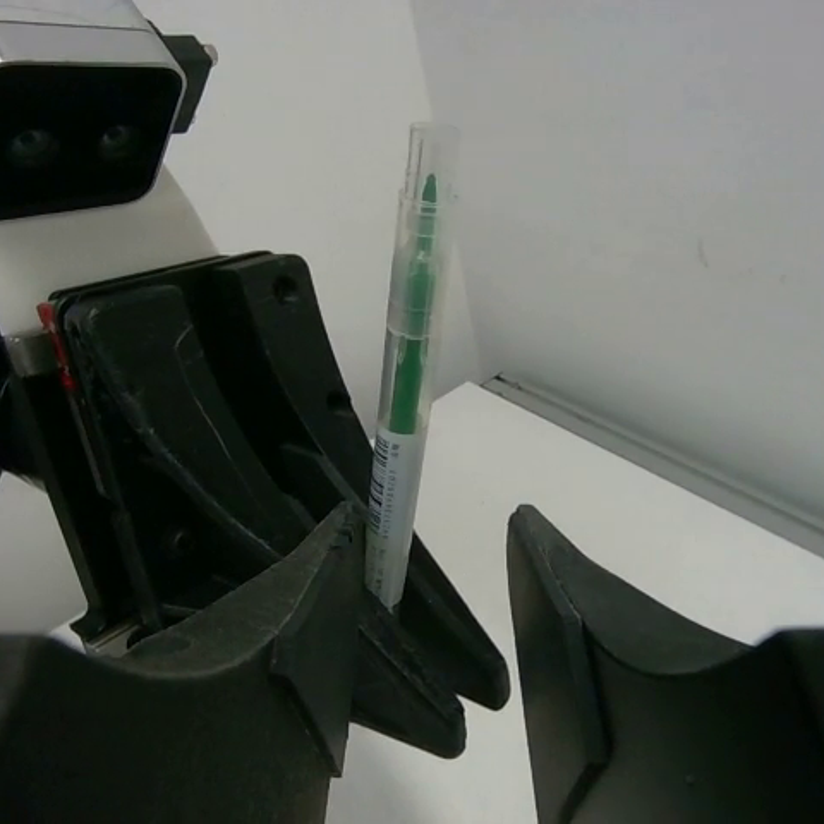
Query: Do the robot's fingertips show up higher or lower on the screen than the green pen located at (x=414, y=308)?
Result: Lower
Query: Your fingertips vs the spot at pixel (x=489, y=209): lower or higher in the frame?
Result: Lower
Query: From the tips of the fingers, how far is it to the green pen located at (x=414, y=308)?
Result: Around 54 millimeters
